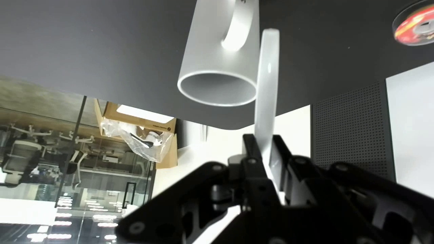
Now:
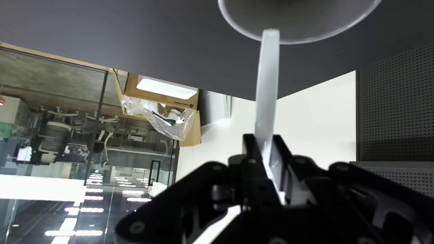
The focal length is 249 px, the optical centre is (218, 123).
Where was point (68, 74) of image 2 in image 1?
[45, 93]
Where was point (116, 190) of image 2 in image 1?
[86, 214]
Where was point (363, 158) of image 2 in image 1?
hidden
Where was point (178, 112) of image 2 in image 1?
[156, 135]
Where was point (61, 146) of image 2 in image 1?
[29, 167]
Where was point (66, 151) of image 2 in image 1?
[35, 172]
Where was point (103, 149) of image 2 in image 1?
[76, 170]
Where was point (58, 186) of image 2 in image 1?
[26, 209]
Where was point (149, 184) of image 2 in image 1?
[123, 207]
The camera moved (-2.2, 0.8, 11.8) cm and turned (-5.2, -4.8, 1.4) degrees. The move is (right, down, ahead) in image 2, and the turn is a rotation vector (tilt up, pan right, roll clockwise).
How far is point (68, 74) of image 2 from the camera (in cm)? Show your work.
Match in image 1: (45, 93)
Lens distortion: small
With the camera's turn undone = (45, 93) rotated by (5.2, 4.8, -1.4) degrees = (71, 76)
Shift in x = 71 − 68 = 3 px, too small to triangulate
Estimated depth ≈ 309.6 cm
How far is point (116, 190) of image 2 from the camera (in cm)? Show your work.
Match in image 1: (86, 214)
Lens distortion: small
With the camera's turn undone = (86, 214) rotated by (5.2, 4.8, -1.4) degrees = (117, 189)
Shift in x = 117 − 116 = 1 px, too small to triangulate
Estimated depth ≈ 457.9 cm
